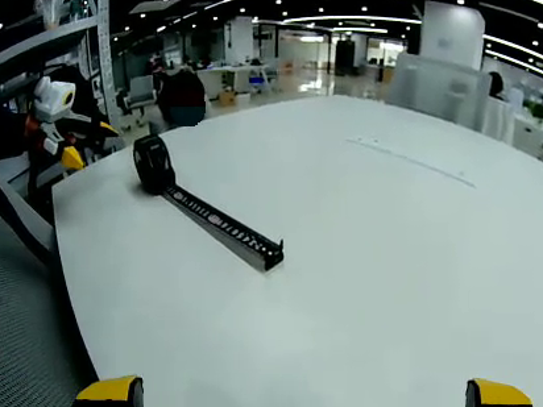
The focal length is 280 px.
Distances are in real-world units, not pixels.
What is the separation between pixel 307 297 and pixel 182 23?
6.486m

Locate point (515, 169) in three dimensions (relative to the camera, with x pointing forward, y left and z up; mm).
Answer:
(503, -604, 117)

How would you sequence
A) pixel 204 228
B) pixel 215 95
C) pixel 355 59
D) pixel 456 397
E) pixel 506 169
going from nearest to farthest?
pixel 456 397
pixel 204 228
pixel 506 169
pixel 215 95
pixel 355 59

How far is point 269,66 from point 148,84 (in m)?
2.278

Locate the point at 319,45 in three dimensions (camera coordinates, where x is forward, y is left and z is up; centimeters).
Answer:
(567.0, -97.9, 370.3)

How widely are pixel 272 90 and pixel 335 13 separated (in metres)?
2.588

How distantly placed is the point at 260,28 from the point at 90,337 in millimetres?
6707

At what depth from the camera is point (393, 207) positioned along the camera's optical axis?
0.346 meters

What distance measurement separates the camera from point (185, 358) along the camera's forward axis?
0.600 ft

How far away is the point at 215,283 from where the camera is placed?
0.249 meters

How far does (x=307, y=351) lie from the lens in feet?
0.610

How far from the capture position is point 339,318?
0.686 ft

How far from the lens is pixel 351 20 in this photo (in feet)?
17.120

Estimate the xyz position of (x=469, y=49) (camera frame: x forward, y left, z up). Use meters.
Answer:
(3.334, -3.174, 2.819)

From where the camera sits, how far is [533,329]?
16.2cm

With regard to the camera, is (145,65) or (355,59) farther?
(355,59)

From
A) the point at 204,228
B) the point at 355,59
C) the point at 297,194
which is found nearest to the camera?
the point at 204,228

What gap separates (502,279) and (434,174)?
10.10 inches

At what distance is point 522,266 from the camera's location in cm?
23.5

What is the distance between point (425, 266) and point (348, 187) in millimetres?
173

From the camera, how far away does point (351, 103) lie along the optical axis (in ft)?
3.070

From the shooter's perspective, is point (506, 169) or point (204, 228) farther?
point (506, 169)

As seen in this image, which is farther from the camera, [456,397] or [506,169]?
[506,169]
